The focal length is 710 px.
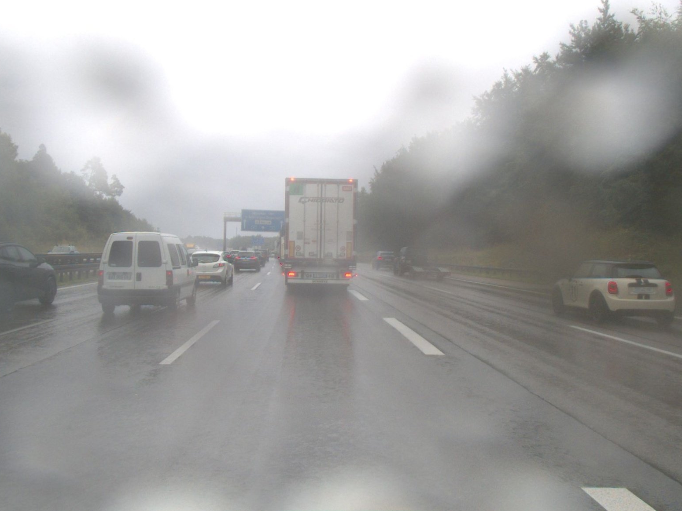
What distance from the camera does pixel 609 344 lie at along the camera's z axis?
1233cm

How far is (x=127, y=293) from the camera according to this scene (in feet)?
52.8

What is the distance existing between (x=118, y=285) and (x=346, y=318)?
1075cm

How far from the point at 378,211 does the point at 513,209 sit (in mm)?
44593

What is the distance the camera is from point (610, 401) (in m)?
7.41

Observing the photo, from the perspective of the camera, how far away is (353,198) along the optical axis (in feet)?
89.8

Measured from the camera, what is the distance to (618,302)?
15437mm

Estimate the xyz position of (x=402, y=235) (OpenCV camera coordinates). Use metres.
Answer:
(2.18, -0.68, 25.21)

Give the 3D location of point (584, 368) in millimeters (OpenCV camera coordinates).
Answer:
(3229, 1437, 9539)

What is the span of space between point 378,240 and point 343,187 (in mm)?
2221

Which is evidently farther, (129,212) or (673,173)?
(673,173)

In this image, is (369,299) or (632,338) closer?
(632,338)

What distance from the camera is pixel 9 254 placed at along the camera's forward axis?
15.7 m

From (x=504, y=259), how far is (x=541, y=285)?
41.8ft

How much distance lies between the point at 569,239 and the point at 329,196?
84.2 ft

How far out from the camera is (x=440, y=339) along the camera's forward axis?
467 inches

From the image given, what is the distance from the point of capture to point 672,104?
121 ft

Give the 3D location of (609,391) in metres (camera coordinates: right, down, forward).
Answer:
(2.97, 1.43, 7.96)

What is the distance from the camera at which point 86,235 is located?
16.0m

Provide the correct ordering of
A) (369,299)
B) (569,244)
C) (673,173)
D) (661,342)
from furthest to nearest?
1. (569,244)
2. (673,173)
3. (369,299)
4. (661,342)

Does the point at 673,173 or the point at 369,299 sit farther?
the point at 673,173

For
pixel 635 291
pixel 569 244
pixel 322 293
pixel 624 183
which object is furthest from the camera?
pixel 569 244

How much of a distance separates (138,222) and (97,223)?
0.92m
